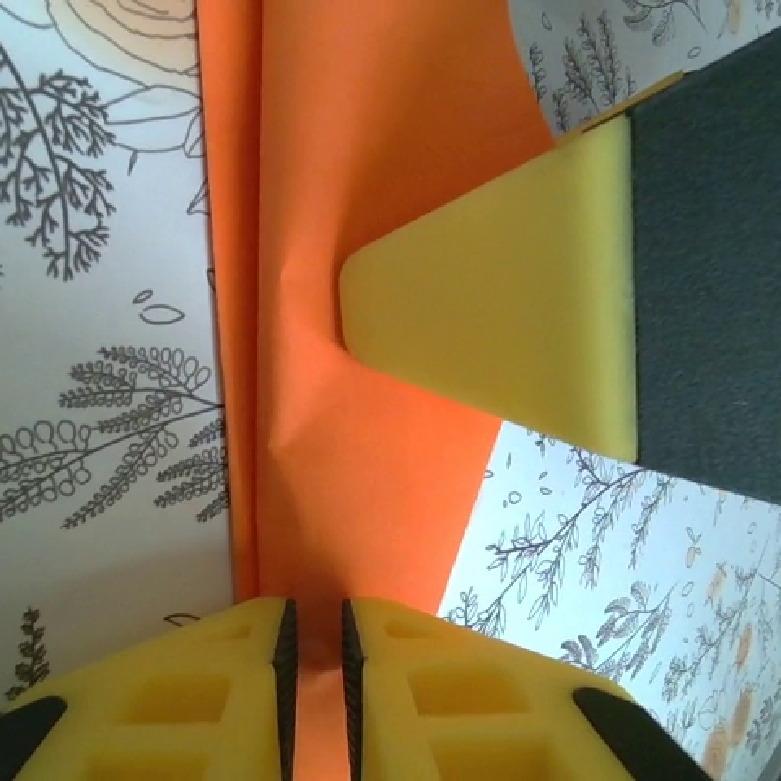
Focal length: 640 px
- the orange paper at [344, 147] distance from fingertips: 6.9 cm
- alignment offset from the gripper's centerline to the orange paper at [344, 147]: right by 0.3 cm, up by 6.4 cm
